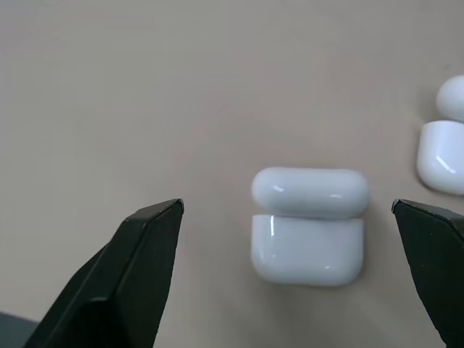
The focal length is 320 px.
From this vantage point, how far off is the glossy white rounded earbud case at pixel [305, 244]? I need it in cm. 12.5
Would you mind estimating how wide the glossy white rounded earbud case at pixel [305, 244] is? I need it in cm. 4.5
